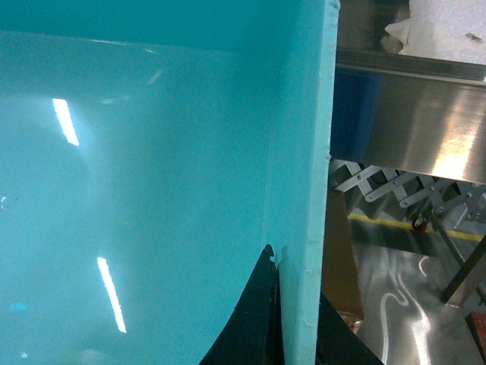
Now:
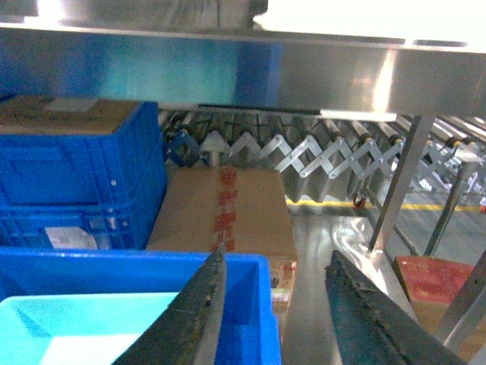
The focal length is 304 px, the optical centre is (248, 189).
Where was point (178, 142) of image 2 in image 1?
hidden
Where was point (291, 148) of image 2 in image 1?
[361, 168]
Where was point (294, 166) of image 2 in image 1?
[360, 188]
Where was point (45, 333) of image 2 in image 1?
out of view
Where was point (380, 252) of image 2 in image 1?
[456, 307]
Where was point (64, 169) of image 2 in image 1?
hidden
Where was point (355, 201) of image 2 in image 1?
[414, 224]
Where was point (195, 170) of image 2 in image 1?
hidden
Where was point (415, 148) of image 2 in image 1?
out of view
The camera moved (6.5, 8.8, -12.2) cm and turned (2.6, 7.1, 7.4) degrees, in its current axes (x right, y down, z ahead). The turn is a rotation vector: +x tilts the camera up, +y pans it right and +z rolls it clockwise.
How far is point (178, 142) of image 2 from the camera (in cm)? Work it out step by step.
In image 1: hidden, so can't triangulate
Estimated depth: about 111.9 cm
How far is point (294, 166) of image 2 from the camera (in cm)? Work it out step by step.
In image 1: (360, 188)
Lens distortion: small
Corrected for the turn = (360, 188) rotated by (-2.6, -7.1, -7.4) degrees = (319, 190)
Parallax in x = 319 - 294 = 25 px
Pixels from centre = 319 - 248 = 71 px
Depth = (focal length * move right - pixels from centre * move ahead) / parallax = (304 * 6.5 - 71 * (-12.2)) / 25 = (1976 - (-866.2)) / 25 = 2842.2 / 25 = 113.7 cm
